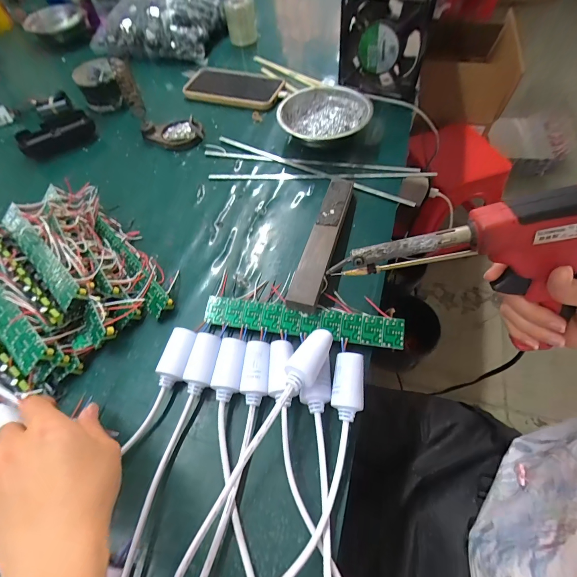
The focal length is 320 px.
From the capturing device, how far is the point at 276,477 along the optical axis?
9.91 inches

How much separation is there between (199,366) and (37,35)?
0.919 m

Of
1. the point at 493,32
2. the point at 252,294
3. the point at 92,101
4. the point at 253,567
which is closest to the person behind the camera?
the point at 253,567

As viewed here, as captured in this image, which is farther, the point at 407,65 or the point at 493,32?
the point at 493,32

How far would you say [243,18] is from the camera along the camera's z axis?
0.683 metres

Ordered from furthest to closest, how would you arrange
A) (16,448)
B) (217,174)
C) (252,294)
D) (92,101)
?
(92,101), (217,174), (252,294), (16,448)

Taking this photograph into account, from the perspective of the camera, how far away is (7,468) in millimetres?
192

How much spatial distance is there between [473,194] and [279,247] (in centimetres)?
82.9

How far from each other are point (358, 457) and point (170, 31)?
32.62 inches

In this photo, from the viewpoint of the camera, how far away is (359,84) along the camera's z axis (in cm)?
52.9

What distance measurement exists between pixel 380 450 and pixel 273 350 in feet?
0.706

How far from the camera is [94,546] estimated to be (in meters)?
0.169

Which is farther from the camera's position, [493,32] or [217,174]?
[493,32]

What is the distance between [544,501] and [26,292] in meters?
0.479

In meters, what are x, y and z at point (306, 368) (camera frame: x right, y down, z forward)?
(0.014, 0.061, 0.242)

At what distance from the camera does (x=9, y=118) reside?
0.562m

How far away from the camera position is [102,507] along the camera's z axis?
186 mm

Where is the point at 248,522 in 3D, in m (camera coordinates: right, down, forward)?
(-0.029, 0.174, 0.236)

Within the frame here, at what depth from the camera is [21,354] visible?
287 millimetres

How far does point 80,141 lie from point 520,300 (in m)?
0.634

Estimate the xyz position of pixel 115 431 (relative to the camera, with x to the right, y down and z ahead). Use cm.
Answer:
(-15.1, 12.5, 27.8)

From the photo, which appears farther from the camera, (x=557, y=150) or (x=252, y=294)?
(x=557, y=150)

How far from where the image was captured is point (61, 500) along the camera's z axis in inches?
6.86
